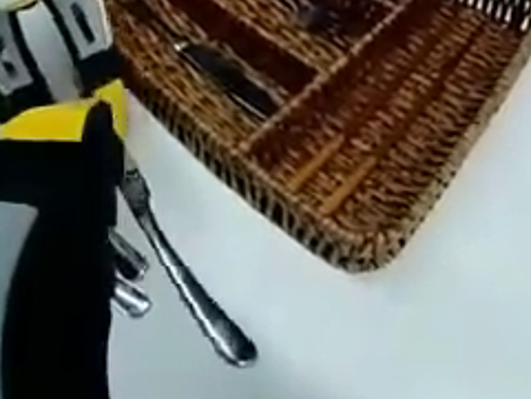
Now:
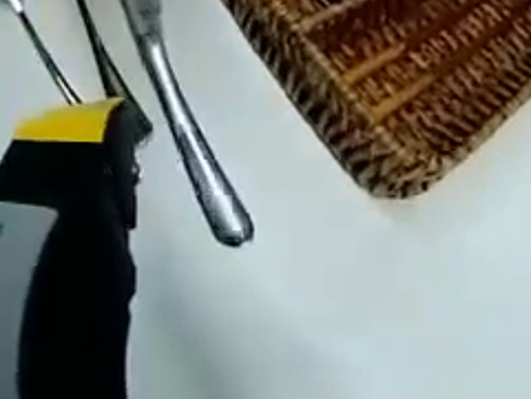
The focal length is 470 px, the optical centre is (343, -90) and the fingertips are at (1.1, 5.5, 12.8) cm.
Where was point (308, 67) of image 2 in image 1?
[255, 182]
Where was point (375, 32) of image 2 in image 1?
[314, 130]
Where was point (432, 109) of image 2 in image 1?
[383, 185]
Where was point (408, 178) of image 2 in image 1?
[367, 254]
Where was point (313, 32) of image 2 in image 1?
[253, 149]
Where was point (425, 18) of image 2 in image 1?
[358, 105]
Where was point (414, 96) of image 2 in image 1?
[363, 178]
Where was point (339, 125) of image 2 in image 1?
[296, 224]
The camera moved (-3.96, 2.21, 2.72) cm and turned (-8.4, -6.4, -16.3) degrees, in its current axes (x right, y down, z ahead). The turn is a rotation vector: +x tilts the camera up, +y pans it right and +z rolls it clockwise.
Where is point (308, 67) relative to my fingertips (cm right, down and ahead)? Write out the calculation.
Match in image 1: (255, 182)
Lens distortion: too large to triangulate
Estimated depth: about 21.5 cm
Right of the camera: about -1.7 cm
Down from the camera: about 7.5 cm
Offset = (right, down, depth) - fingertips = (-1.7, 7.5, 21.5) - (1.1, 5.5, 12.8) = (-2.8, 2.0, 8.7) cm
Between the fingers? no
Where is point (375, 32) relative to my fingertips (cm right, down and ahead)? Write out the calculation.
Match in image 1: (314, 130)
Lens distortion: too large to triangulate
Estimated depth: about 28.1 cm
Right of the camera = (x - centre x) * depth / focal length = (375 - 343) * 28.1 / 470 = 1.9 cm
Down from the camera = (y - centre y) * depth / focal length = (32 - (-90)) * 28.1 / 470 = 7.3 cm
Offset = (right, down, depth) - fingertips = (1.9, 7.3, 28.1) - (1.1, 5.5, 12.8) = (0.8, 1.8, 15.3) cm
Between the fingers? no
